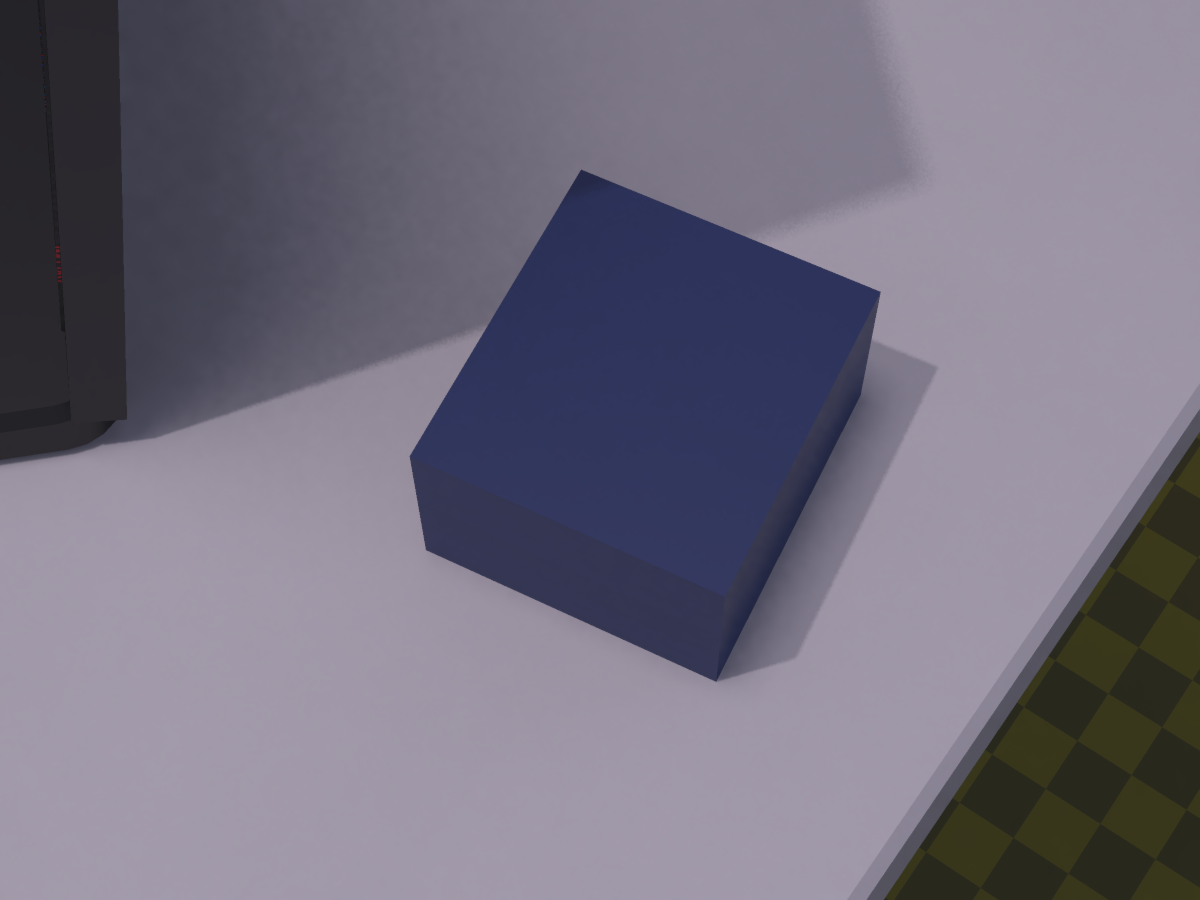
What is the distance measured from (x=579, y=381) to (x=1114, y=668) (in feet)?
3.099

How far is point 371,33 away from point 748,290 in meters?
0.095

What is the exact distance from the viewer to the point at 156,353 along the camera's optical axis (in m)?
0.352

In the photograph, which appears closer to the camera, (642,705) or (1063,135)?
(642,705)

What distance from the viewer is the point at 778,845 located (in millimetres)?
316

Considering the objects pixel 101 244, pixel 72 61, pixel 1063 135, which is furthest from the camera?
pixel 1063 135

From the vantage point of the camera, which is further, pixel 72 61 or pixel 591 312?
pixel 591 312

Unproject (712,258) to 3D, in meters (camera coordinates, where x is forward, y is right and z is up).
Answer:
(0.324, 0.016, 0.027)

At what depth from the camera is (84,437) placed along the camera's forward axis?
0.341 m

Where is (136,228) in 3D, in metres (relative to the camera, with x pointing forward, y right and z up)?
(0.363, -0.073, 0.035)

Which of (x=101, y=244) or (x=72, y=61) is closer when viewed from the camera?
(x=72, y=61)

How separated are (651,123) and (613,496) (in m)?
0.088

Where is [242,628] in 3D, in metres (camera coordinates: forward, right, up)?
(0.331, -0.052, -0.026)

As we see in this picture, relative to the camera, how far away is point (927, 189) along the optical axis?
365mm

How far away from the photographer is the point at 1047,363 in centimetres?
35.0

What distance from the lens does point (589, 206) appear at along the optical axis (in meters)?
0.328

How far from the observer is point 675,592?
1.006 feet

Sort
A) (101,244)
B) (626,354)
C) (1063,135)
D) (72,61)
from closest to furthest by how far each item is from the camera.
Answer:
(72,61) < (101,244) < (626,354) < (1063,135)

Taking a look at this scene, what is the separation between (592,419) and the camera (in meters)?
0.312

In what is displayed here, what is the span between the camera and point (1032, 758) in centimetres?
118.8

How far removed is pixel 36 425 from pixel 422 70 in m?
0.089

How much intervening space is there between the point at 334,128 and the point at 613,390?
85 millimetres
